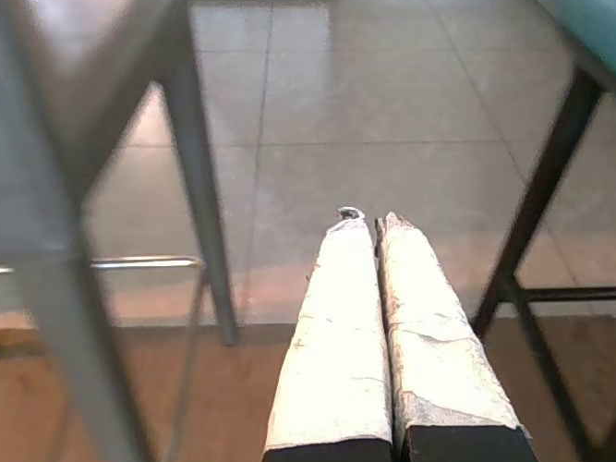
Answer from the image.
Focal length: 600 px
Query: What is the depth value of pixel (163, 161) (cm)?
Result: 145.2cm.
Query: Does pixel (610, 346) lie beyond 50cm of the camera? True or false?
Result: True.
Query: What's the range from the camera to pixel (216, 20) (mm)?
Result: 2175mm.
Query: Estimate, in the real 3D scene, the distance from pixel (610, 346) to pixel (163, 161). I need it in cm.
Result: 103.5cm.
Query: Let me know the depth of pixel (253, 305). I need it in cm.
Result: 105.9cm.
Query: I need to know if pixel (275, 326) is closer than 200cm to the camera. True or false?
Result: True.
